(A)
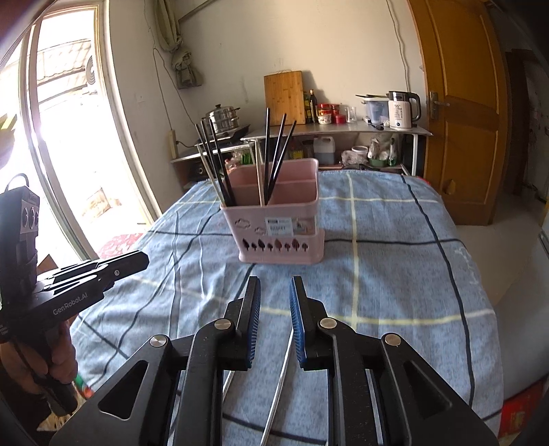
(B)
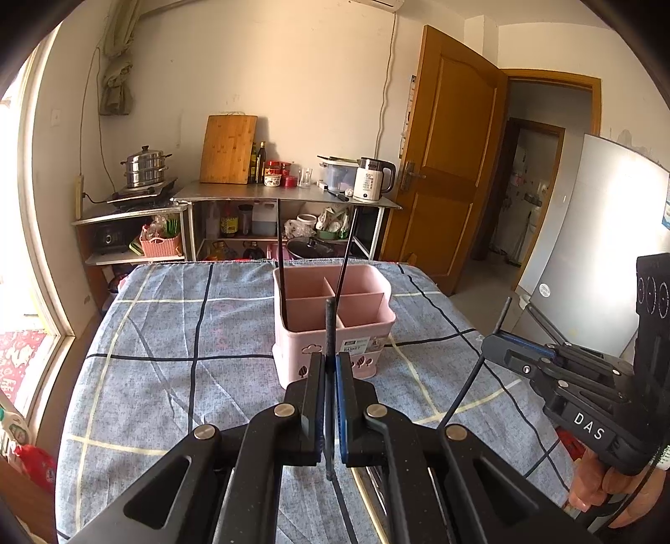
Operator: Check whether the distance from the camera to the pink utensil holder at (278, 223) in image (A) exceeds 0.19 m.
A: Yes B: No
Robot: A
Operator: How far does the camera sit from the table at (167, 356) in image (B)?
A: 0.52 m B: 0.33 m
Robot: B
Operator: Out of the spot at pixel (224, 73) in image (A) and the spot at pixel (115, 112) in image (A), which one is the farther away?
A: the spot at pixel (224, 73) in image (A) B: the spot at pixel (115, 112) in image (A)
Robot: A
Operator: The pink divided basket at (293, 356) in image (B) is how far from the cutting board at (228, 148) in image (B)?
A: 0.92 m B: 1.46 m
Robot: B
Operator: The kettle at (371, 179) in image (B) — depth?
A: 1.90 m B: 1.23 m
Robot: B
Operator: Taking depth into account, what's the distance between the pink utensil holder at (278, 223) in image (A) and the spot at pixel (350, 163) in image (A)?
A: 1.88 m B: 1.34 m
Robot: B
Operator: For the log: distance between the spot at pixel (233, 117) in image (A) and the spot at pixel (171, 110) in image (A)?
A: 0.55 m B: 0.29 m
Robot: A
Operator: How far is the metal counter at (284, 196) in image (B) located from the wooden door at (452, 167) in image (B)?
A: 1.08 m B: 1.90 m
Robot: A
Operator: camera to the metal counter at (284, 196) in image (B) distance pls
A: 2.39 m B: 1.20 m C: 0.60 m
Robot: B
